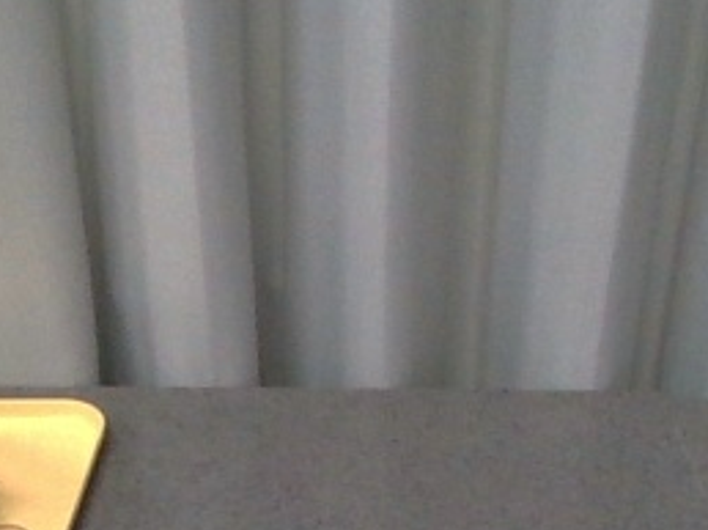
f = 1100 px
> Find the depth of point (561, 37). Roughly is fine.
The camera is separated from point (561, 37) by 68 centimeters.
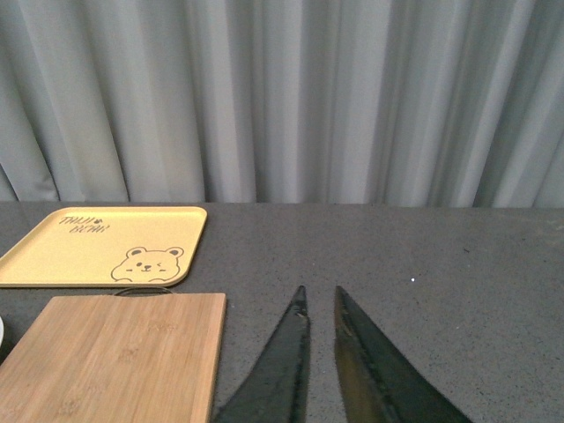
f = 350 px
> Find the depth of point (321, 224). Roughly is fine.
The camera is separated from point (321, 224) by 68 centimeters.
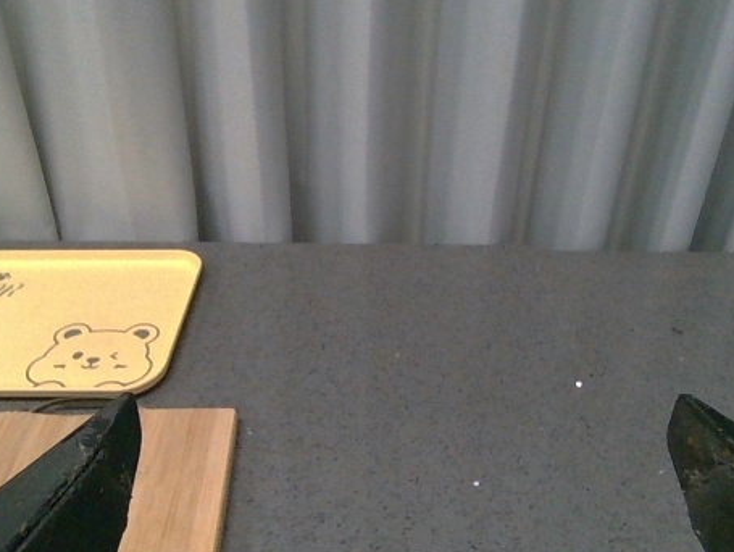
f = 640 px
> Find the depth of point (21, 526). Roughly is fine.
The camera is separated from point (21, 526) by 7 centimeters.
